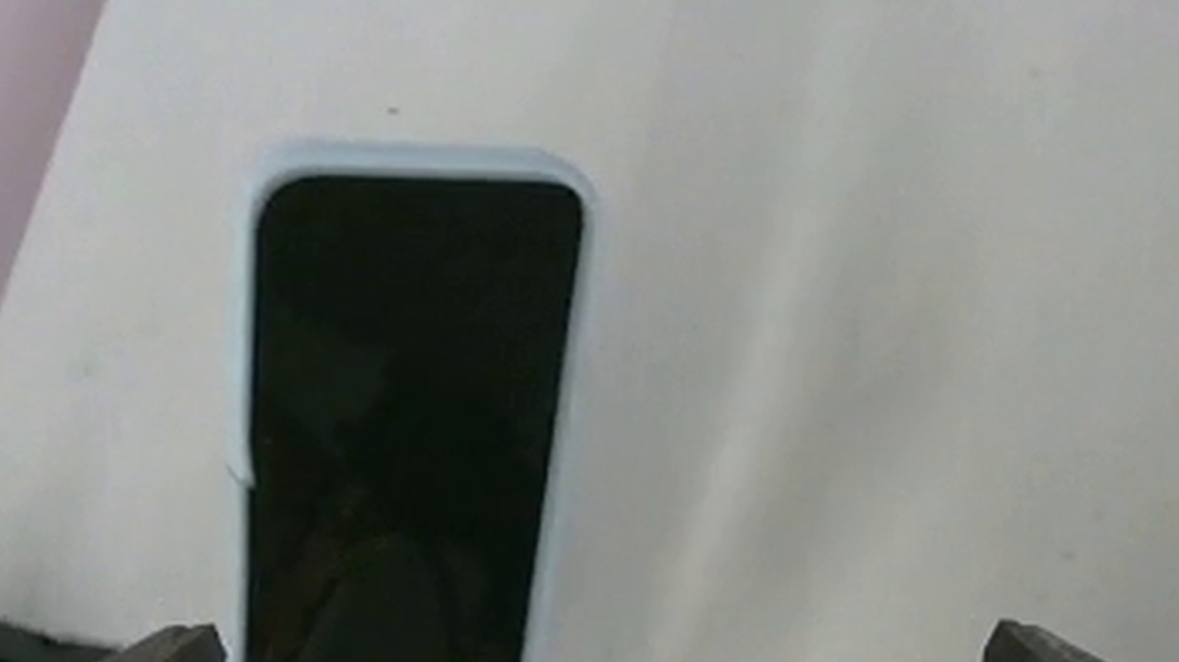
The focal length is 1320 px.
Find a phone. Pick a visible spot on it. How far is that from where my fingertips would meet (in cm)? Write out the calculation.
Where the fingertips would meet: at (599, 656), depth ≈ 14.9 cm
Phone: at (411, 270), depth ≈ 27.0 cm
Ahead = object depth − fingertip depth = 27.0 − 14.9 = 12.1 cm
Right of the fingertips ≈ -4.0 cm
Down from the fingertips ≈ -6.6 cm
Straight-line distance = √(ahead² + right² + down²) = √(12.1² + (-4.0)² + (-6.6)²) = 14.4 cm
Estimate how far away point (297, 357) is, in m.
0.267
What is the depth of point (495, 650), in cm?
32.9
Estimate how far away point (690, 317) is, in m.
0.503
